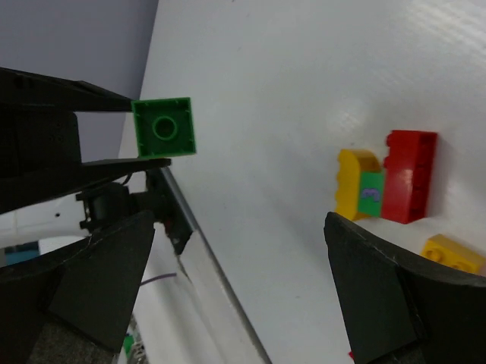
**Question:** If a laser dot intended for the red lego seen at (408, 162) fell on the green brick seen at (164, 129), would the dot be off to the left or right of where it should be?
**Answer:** left

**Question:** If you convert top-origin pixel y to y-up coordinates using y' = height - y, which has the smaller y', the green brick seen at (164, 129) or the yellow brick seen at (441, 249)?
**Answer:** the yellow brick

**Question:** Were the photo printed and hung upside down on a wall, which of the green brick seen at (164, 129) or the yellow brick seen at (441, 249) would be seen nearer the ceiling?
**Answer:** the yellow brick

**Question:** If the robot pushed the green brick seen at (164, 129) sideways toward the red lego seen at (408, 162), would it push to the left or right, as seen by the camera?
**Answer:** right

